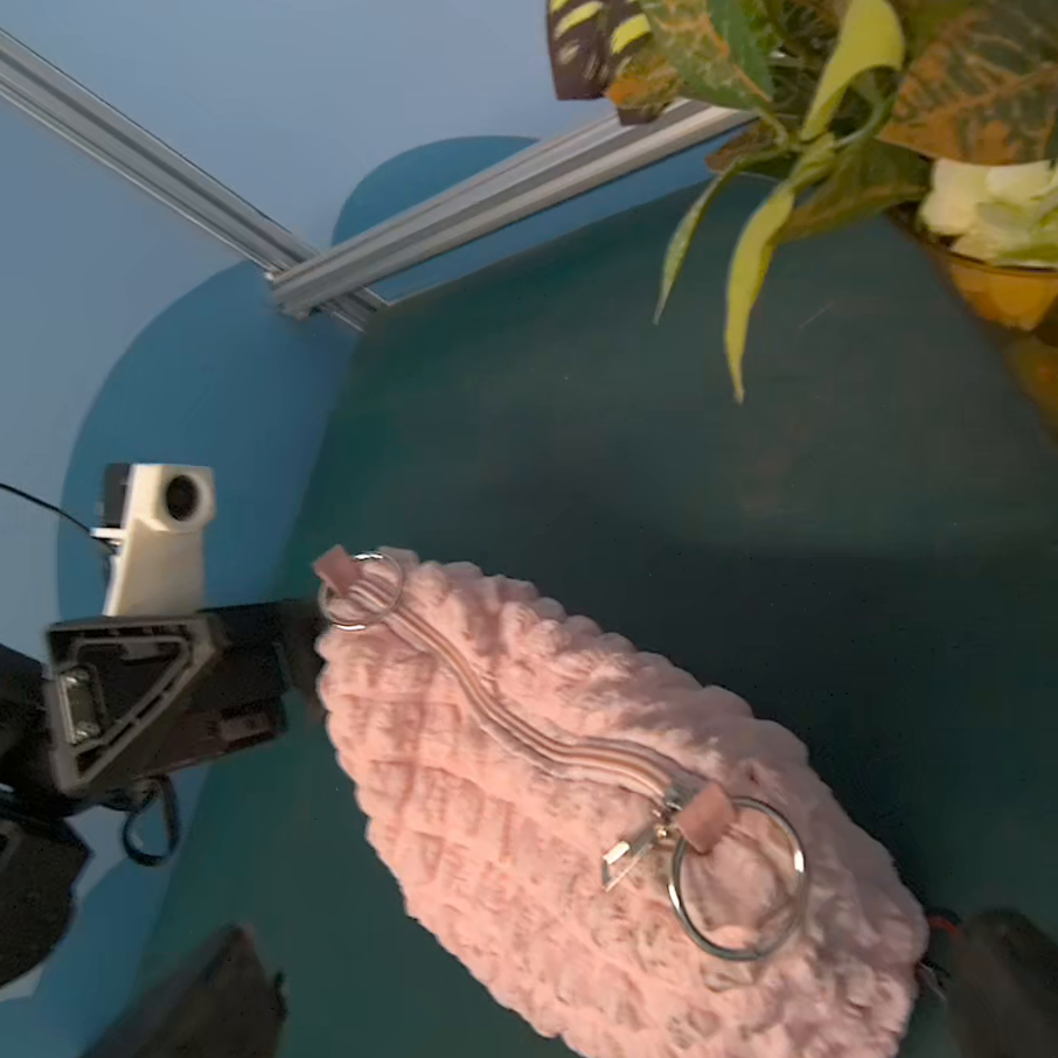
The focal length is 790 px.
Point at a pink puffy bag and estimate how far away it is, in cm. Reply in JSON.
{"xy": [618, 843], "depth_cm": 27.2}
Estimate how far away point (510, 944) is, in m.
0.30
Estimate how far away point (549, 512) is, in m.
0.56
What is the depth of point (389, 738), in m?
0.34
